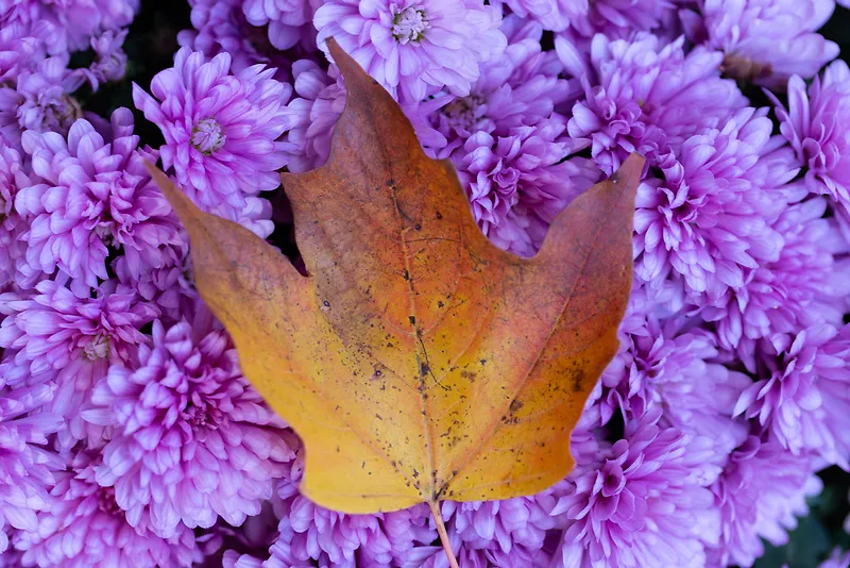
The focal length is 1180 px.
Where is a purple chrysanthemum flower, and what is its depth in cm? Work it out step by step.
Location: (186, 432)
Edge pixels: (154, 323), (216, 519)
Apparent size = √((216 − 154)² + (519 − 323)²) = 206 px
Real size ≈ 4.3 cm
Distance = focal length × real size ÷ apparent size = 1180 × 4.3 ÷ 206 = 24.6 cm
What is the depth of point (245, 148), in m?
0.253
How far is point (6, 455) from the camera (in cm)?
24.9
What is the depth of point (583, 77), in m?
0.271
